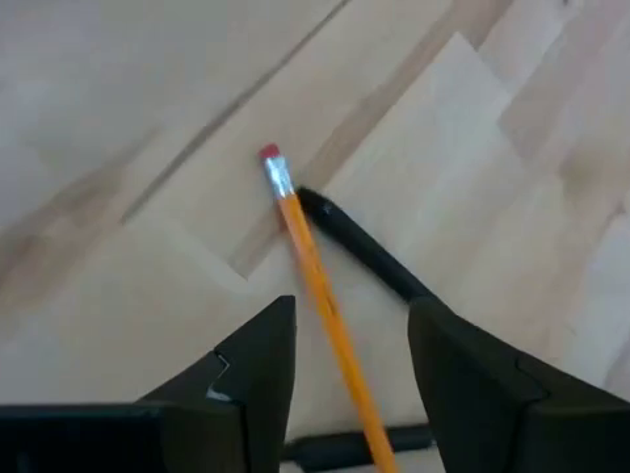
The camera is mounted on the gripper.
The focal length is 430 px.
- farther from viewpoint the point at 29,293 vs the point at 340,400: the point at 340,400
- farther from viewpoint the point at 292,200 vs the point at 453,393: the point at 292,200
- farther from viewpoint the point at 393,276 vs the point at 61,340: the point at 393,276
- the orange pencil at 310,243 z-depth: 15.7 centimeters
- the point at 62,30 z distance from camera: 13.8 centimeters
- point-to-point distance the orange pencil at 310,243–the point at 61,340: 8.7 centimeters
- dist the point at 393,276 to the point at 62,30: 14.5 centimeters
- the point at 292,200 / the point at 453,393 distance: 9.5 centimeters
